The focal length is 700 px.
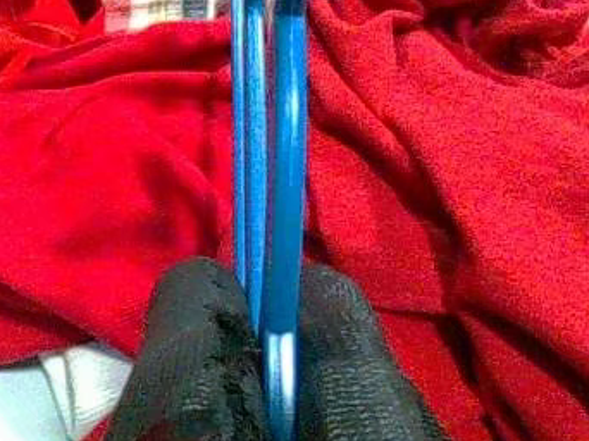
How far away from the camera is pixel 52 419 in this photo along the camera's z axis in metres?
0.186

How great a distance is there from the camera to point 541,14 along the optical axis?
0.255m

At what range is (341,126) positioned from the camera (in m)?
0.200

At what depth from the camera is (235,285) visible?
81 millimetres

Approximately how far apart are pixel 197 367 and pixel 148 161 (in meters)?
0.139

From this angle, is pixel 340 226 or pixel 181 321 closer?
pixel 181 321

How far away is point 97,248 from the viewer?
0.605 ft

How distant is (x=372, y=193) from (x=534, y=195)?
0.126 feet

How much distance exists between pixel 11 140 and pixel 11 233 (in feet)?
0.098

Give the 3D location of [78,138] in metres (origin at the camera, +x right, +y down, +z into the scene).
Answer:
(-0.061, -0.023, 0.194)

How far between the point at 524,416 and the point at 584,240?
43mm

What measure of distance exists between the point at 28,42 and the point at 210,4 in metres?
0.083

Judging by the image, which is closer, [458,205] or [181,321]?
[181,321]

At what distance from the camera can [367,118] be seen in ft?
0.645

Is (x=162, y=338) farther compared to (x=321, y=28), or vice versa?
(x=321, y=28)

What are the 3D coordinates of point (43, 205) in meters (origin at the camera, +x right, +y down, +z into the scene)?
(-0.067, -0.004, 0.183)

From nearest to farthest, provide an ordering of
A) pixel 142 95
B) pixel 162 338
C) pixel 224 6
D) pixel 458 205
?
pixel 162 338 < pixel 458 205 < pixel 142 95 < pixel 224 6

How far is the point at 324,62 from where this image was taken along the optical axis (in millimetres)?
216

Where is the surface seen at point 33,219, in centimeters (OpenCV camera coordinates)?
(-6.9, 0.0, 18.0)

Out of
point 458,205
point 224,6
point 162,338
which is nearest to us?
point 162,338

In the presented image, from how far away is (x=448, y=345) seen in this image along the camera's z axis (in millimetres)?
177

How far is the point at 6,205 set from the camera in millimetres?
179

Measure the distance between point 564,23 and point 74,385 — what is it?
199mm
